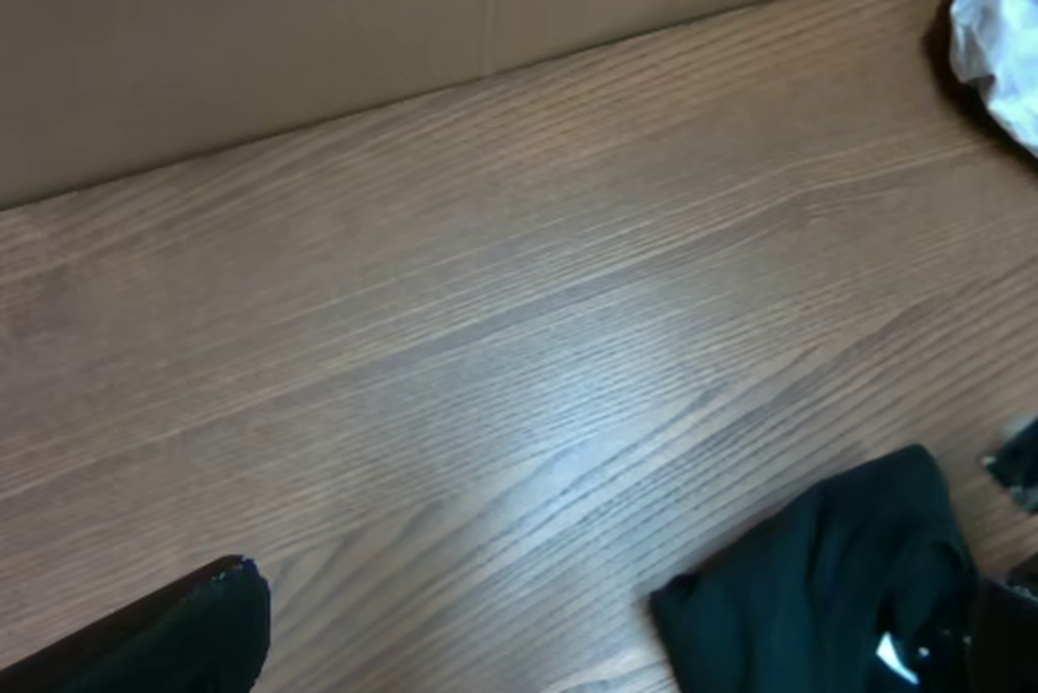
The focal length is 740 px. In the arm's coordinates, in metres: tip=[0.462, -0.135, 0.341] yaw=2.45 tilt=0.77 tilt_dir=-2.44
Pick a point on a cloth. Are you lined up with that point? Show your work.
Cloth: pixel (852, 566)
Where the gripper would land if it went straight down: (522, 573)
Offset right in the image ≈ 0.193 m
Offset up in the image ≈ 0.004 m
Image right, in the arm's axes = (cos(yaw), sin(yaw)) = (cos(2.45), sin(2.45)) = (-0.770, 0.638)
Image up, in the arm's axes = (-sin(yaw), cos(yaw)) = (-0.638, -0.770)
Move = offset right * image right + offset up * image up = 0.193 * (-0.770, 0.638) + 0.004 * (-0.638, -0.770) = (-0.151, 0.120) m
Target = tip + move = (0.462, -0.135) + (-0.151, 0.120) = (0.311, -0.015) m
Length of the move = sqrt((-0.151)^2 + 0.120^2) = 0.193 m
Lined up (within 0.02 m)? 0.193 >= 0.02, so no
